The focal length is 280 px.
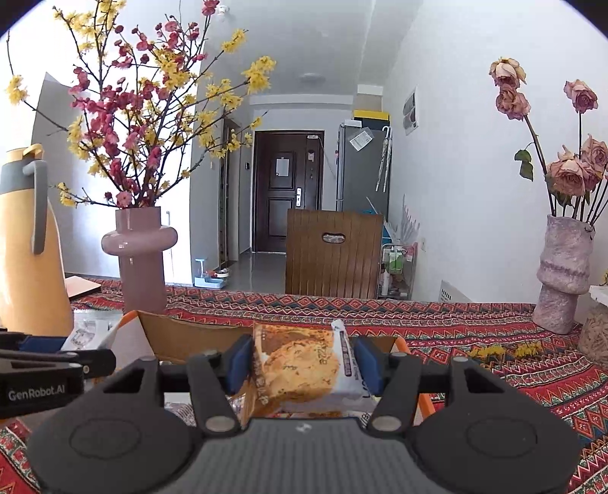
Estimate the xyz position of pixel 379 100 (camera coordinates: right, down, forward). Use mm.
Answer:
(986, -2285, 3115)

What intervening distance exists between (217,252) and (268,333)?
137.14 inches

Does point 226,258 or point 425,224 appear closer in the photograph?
point 425,224

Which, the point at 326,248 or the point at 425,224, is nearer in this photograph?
the point at 326,248

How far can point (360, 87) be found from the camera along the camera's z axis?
3.137 meters

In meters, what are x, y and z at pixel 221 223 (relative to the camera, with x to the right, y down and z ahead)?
(-1.080, -0.665, 3.534)

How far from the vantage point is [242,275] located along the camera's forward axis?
351.1cm

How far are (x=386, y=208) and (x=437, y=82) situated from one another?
65.58 inches

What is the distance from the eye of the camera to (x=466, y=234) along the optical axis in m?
1.175

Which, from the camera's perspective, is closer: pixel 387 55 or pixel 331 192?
pixel 387 55

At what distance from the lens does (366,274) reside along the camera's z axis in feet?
3.668

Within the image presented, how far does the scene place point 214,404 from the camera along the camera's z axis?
0.064 m

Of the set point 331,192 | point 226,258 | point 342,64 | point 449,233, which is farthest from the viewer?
point 331,192

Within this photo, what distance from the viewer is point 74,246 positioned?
267.7 cm

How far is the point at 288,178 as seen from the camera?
180.03 inches

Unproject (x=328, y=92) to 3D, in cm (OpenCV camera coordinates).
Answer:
(35.1, -272.8, 360.2)

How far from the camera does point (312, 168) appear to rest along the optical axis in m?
4.489

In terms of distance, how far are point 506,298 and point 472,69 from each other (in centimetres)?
105.1

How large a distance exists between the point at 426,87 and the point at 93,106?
1.992m

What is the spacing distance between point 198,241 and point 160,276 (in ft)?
8.462

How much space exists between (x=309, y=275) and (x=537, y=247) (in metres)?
0.870

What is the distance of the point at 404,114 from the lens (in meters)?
2.046

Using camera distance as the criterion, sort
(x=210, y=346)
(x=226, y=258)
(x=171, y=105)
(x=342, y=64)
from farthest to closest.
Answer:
(x=226, y=258)
(x=342, y=64)
(x=171, y=105)
(x=210, y=346)
